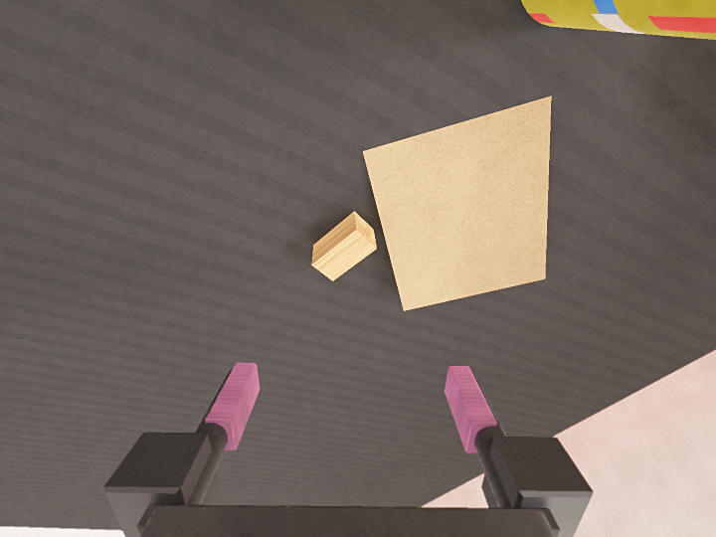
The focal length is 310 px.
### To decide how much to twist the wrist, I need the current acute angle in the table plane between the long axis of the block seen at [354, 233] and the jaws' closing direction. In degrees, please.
43

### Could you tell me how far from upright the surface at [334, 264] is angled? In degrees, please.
90

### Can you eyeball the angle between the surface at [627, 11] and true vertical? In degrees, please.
0

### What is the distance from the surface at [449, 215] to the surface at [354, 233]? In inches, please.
2.6

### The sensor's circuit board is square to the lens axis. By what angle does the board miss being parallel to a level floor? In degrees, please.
40

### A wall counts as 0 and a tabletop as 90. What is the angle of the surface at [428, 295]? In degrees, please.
81

